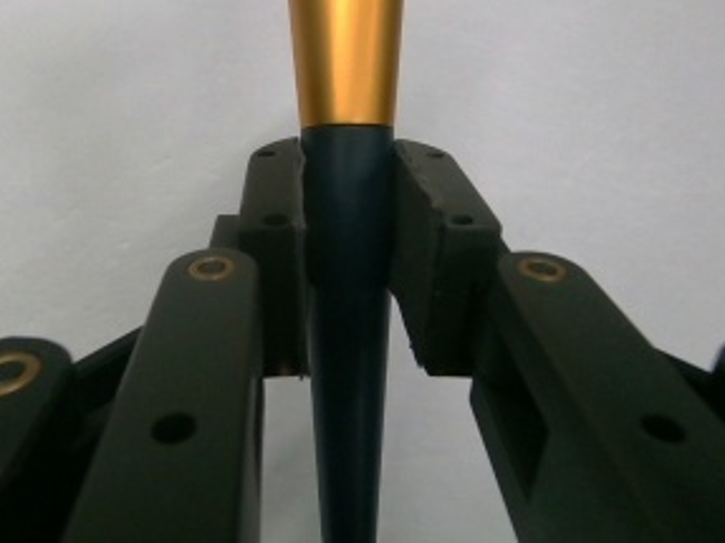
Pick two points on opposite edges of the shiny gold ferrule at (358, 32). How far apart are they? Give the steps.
Physical span ≈ 1.8 cm
Edges: (291, 32), (400, 32)
Span in the image = 400 - 291 = 109 px
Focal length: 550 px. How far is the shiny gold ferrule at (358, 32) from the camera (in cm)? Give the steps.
Depth = focal length * physical span / span in the image = 550 * 1.8 / 109 = 9.1 cm
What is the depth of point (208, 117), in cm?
18.0
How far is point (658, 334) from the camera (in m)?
0.17
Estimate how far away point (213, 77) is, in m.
0.18
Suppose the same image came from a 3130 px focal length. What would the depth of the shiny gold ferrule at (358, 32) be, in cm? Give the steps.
Depth = focal length * physical span / span in the image = 3130 * 1.8 / 109 = 51.7 cm
